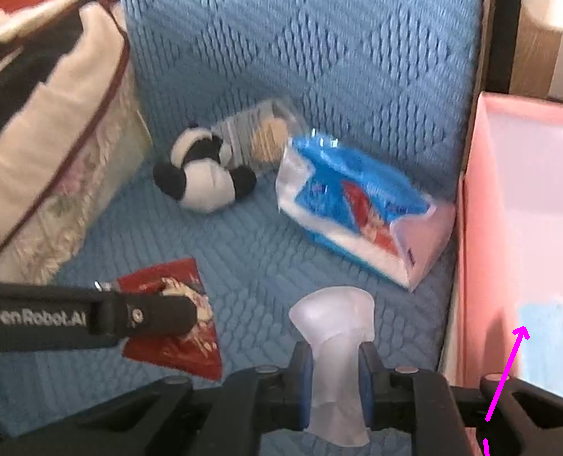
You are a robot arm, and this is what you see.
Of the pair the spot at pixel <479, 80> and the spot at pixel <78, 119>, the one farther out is the spot at pixel <78, 119>.
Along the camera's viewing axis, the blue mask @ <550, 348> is 0.22 m out.
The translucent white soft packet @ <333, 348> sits 0.13 m from the camera.
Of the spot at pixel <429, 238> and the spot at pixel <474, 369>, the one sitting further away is the spot at pixel <429, 238>.
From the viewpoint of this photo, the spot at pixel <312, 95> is 0.39 m away.
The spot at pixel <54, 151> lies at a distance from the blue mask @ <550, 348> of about 0.44 m.
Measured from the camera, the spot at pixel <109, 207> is 0.44 m away.
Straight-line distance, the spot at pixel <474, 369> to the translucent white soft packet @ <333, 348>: 0.12 m.
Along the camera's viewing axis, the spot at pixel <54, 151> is 0.35 m out.
